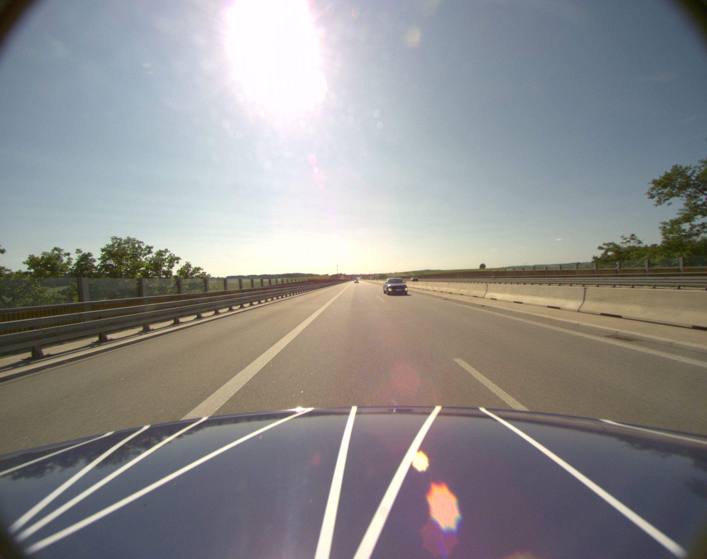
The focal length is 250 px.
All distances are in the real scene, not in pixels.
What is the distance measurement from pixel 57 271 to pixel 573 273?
126 ft

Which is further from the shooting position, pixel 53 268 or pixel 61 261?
pixel 61 261

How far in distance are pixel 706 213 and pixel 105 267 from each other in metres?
41.4

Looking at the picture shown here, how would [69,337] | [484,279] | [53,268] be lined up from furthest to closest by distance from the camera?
[484,279], [53,268], [69,337]

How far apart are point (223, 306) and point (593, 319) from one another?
14286 millimetres

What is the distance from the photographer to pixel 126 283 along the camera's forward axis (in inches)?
604

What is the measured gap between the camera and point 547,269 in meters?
28.9

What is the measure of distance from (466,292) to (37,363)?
18.2m

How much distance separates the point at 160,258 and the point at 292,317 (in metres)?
13.3

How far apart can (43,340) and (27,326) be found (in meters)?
1.70

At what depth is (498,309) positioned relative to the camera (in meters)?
10.9

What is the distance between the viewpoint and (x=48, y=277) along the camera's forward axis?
11.9 metres

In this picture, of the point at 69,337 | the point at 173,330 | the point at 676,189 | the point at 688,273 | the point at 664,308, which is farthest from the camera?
the point at 676,189

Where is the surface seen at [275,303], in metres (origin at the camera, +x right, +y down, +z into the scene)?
(-5.72, 1.53, 17.90)

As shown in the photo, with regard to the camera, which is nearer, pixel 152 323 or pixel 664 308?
pixel 664 308

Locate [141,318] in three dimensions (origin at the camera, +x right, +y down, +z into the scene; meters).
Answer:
(-7.76, 1.31, 9.05)

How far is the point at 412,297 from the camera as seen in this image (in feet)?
63.7

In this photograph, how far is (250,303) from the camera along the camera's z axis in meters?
15.8

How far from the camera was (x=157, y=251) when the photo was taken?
17788 mm

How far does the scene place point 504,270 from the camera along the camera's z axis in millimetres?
37403

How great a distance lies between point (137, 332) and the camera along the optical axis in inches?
327

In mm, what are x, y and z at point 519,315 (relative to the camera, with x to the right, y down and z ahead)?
(6242, 1249, 9401)

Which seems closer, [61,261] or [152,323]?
[152,323]
